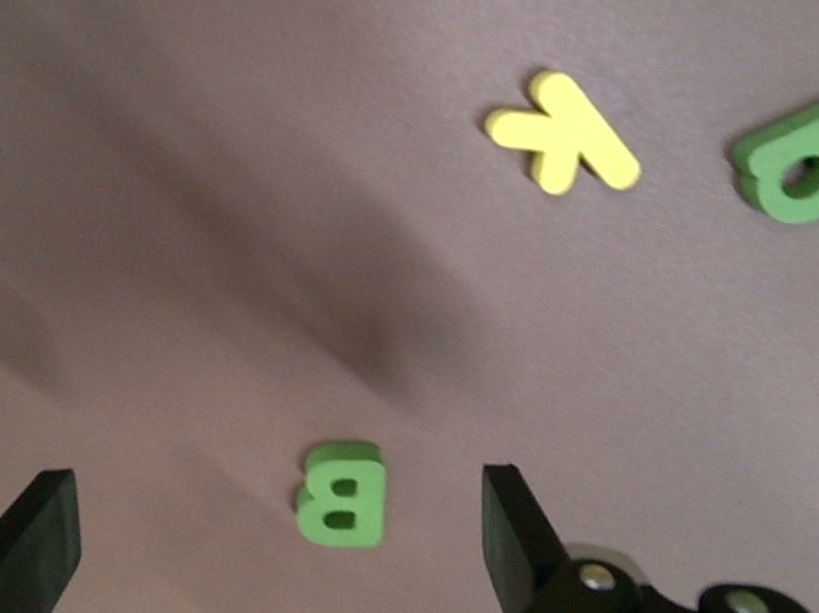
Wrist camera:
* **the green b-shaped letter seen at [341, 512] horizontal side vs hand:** Right.
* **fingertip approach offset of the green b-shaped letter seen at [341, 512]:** 3.7 centimetres.
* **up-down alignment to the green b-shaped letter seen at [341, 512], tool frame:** Down 3.0 centimetres.
